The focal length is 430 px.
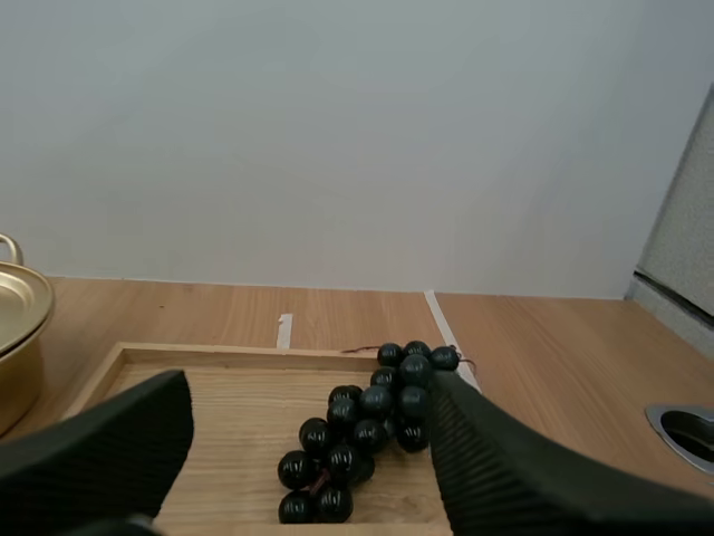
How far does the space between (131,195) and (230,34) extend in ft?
0.619

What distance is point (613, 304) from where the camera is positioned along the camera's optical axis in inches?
20.62

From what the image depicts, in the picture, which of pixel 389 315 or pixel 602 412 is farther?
pixel 389 315

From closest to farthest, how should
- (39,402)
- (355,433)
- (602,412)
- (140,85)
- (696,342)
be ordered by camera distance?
(355,433), (39,402), (602,412), (140,85), (696,342)

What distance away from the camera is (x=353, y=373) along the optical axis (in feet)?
1.172

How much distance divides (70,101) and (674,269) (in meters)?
0.649

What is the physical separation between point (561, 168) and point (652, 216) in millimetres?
135

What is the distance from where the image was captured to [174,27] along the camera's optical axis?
38.2cm

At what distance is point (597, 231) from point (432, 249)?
0.196 meters

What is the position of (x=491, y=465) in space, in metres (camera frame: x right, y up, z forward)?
(0.023, -0.033, 0.074)

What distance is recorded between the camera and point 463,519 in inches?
3.30

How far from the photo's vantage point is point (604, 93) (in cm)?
43.7

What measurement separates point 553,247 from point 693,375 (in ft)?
0.604

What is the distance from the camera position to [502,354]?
41.2 cm

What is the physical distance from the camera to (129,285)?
469 millimetres

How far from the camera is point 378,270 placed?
1.635ft

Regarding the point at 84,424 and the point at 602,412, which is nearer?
the point at 84,424

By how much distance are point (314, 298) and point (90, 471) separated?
403 mm

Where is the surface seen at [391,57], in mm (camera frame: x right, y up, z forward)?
(30, 203, 407)

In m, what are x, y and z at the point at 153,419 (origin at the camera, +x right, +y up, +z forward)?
(-0.046, -0.033, 0.095)

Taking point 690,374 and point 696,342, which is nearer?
point 690,374

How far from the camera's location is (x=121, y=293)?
0.453 meters

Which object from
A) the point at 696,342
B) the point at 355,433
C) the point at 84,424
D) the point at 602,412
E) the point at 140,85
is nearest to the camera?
the point at 84,424
